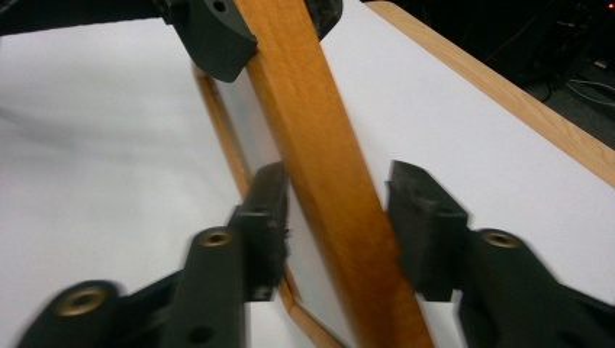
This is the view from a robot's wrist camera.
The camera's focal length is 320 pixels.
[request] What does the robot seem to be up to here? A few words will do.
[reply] Gripping or handling a wooden frame
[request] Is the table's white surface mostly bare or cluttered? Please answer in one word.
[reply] Bare
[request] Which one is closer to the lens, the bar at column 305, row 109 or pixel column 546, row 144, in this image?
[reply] The bar at column 305, row 109.
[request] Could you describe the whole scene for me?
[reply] Two black gripper fingers with brass-coloured fittings sit on either side of an orange-brown wooden bar, which seems to be part of a frame. Beneath it is a white tabletop with a light wood edge, and another black mechanical part shows at the top. Beyond the table it is dark, with some cables visible at the right.
